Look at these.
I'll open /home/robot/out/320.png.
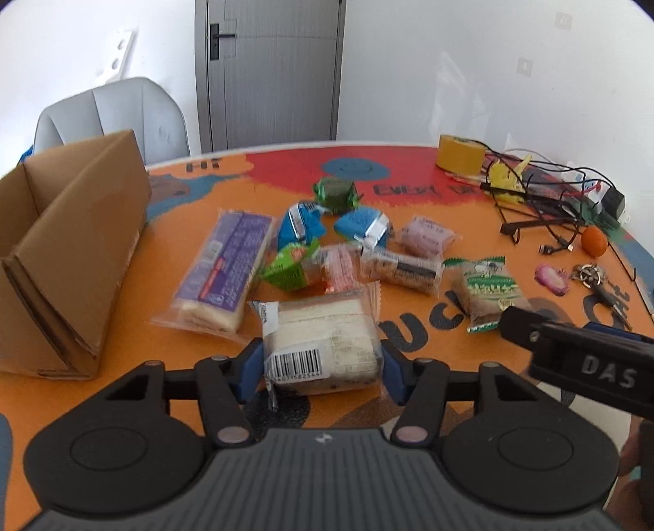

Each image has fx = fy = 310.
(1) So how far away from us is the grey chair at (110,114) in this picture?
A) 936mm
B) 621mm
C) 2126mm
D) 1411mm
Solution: B
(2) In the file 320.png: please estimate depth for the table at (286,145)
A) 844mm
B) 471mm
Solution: B
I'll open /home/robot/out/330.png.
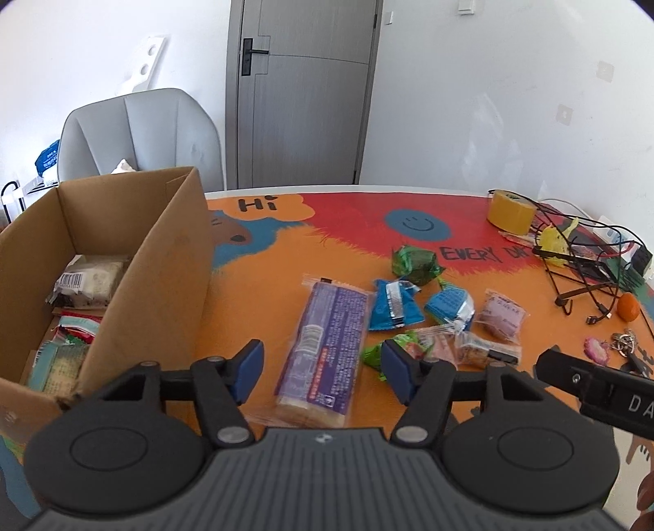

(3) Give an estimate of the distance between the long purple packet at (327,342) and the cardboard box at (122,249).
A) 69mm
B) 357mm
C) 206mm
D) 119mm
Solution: C
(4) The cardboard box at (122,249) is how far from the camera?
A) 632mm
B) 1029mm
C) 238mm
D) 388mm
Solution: C
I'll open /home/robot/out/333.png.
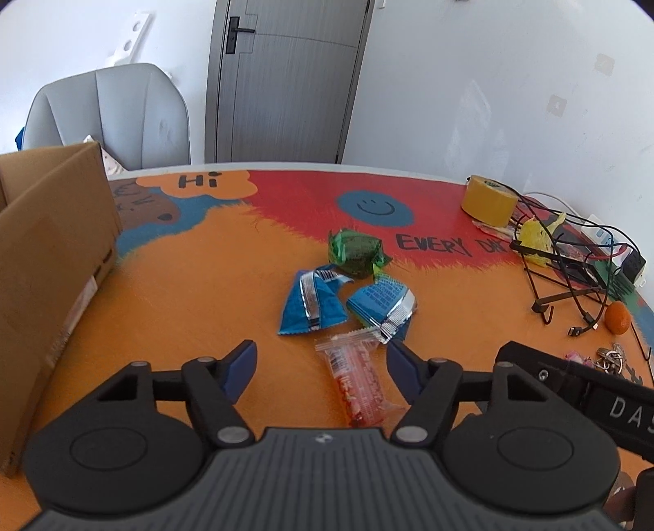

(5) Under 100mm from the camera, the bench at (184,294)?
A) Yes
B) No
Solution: B
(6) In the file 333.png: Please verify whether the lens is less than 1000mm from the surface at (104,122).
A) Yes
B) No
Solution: A
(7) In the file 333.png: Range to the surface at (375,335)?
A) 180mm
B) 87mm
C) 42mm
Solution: A
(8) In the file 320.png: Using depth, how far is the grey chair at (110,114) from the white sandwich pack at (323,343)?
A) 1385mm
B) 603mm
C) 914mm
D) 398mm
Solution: C
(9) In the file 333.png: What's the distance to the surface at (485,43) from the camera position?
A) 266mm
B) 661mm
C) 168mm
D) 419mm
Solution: B
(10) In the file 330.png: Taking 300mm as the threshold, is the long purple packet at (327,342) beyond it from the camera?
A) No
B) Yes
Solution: A
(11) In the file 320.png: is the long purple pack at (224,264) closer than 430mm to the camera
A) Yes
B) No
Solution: A
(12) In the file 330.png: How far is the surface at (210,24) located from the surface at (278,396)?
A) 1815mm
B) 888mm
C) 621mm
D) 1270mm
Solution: A
